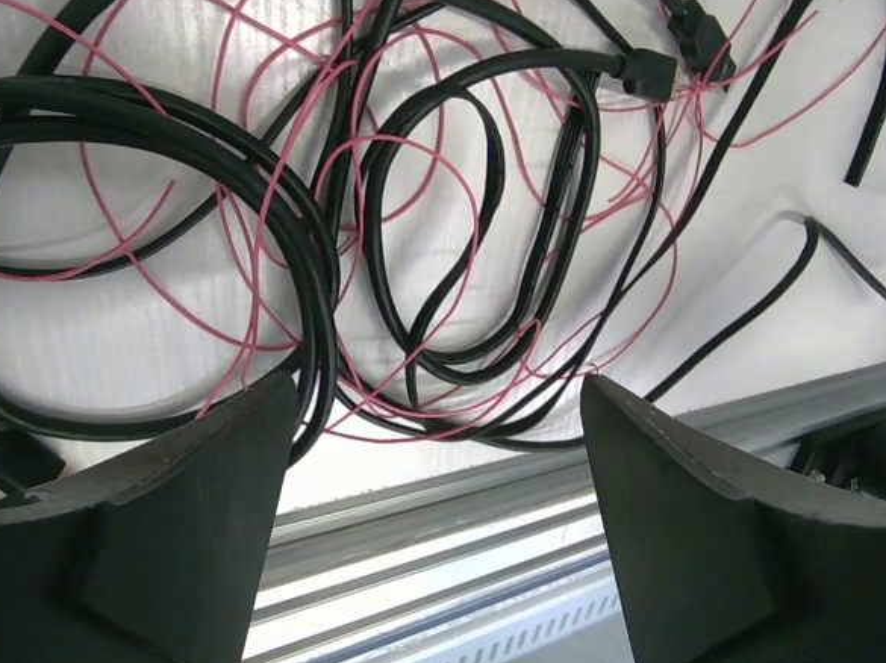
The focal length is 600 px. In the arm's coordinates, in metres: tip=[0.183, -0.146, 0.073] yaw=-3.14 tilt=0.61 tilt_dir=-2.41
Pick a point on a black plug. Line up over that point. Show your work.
Black plug: at (697, 31)
Where the gripper would land: (348, 286)
Gap right in the image ≈ 0.134 m
Gap up in the image ≈ 0.076 m
Image right, in the arm's axes = (cos(yaw), sin(yaw)) = (cos(-3.14), sin(-3.14)) = (-1.000, -0.002)
Image up, in the arm's axes = (-sin(yaw), cos(yaw)) = (0.002, -1.000)
Move = gap right × image right + gap up × image up = 0.134 × (-1.000, -0.002) + 0.076 × (0.002, -1.000) = (-0.134, -0.076) m
Target = tip + move = (0.183, -0.146) + (-0.134, -0.076) = (0.049, -0.222) m
Length of the move = √((-0.134)² + (-0.076)²) = 0.154 m
Lined up to begin with (within 0.02 m)? 0.154 ≥ 0.02, so no
